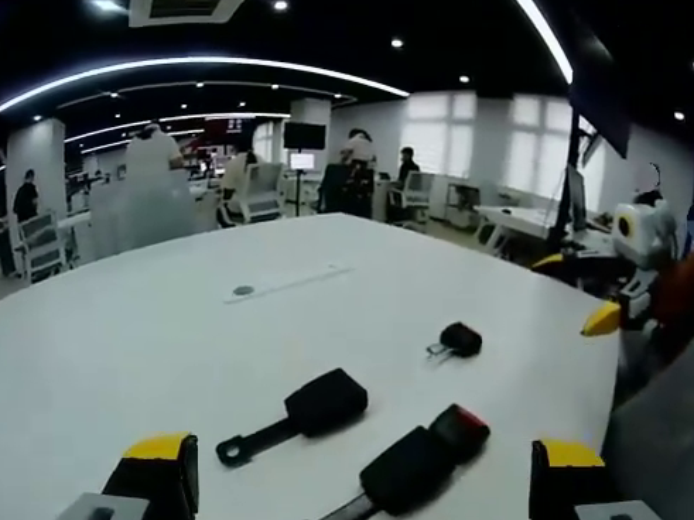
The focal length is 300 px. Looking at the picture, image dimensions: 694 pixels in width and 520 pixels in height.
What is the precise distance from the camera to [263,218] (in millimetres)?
3062

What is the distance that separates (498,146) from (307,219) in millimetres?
4183

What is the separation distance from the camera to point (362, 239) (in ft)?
3.115

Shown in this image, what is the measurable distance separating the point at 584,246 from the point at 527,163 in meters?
3.949

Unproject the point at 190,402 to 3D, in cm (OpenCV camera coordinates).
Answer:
(-18.1, 15.3, 27.7)

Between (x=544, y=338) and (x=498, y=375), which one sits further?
(x=544, y=338)

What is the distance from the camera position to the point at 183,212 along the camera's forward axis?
107.5cm

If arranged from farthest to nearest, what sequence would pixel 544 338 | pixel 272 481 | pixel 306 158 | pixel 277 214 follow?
pixel 306 158, pixel 277 214, pixel 544 338, pixel 272 481

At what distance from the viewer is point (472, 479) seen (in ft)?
0.642

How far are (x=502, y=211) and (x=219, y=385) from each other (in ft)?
7.458

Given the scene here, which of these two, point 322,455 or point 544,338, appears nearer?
point 322,455

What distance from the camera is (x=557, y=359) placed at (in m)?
0.361

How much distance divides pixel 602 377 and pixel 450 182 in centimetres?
477.0

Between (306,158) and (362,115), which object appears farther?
(362,115)

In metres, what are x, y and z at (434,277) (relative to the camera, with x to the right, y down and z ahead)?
(0.199, 0.038, 0.662)

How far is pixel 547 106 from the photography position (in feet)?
10.895

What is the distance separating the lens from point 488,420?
0.869ft

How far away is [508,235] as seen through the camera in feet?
7.013

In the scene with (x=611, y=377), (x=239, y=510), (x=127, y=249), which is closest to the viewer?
(x=239, y=510)

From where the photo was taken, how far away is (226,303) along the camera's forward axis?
50.9 cm

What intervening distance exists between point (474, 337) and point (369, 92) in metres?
6.400

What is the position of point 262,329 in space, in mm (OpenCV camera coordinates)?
(-129, 103, 431)

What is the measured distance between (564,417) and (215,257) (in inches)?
32.13
